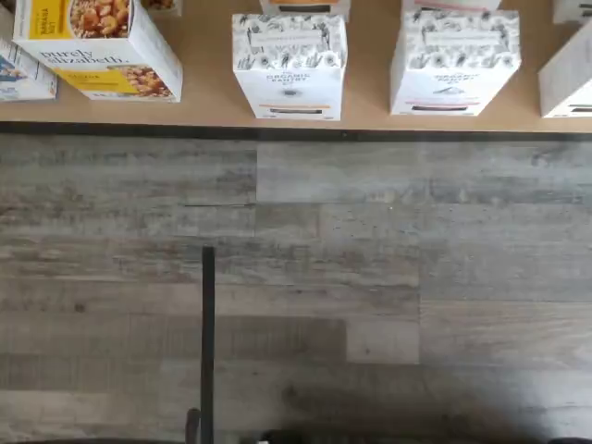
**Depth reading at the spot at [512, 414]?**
approx. 79.6 centimeters

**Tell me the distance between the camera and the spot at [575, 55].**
approx. 64.6 centimeters

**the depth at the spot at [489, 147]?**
approx. 83.7 centimeters

